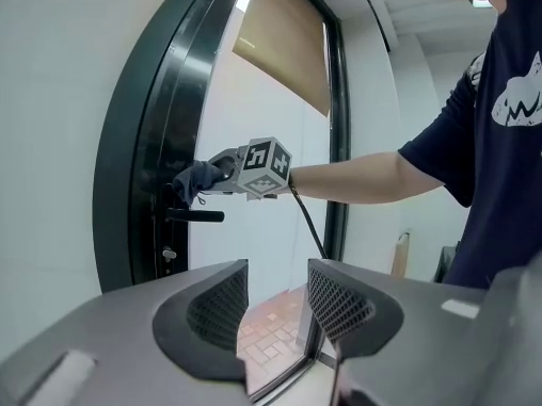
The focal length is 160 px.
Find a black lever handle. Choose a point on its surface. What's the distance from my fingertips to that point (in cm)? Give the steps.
Where the fingertips would meet: at (285, 260), depth ≈ 11.0 cm
Black lever handle: at (194, 216), depth ≈ 29.3 cm
Ahead = object depth − fingertip depth = 29.3 − 11.0 = 18.3 cm
Right of the fingertips ≈ -16.4 cm
Down from the fingertips ≈ 0.5 cm
Straight-line distance = √(ahead² + right² + down²) = √(18.3² + (-16.4)² + 0.5²) = 24.6 cm
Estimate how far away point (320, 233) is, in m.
0.78
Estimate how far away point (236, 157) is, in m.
0.32
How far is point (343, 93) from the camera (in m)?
0.83
